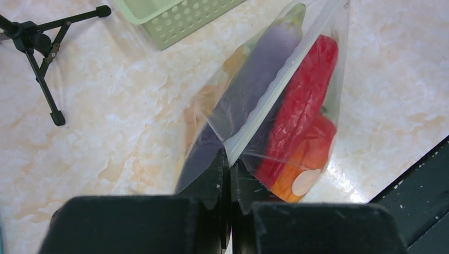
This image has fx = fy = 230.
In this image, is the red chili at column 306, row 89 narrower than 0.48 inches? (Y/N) N.
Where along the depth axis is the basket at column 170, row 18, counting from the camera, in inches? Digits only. 11.9
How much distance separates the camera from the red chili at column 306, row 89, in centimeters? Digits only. 16.1
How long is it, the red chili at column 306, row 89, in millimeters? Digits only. 120
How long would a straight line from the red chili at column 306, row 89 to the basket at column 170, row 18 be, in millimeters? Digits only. 224
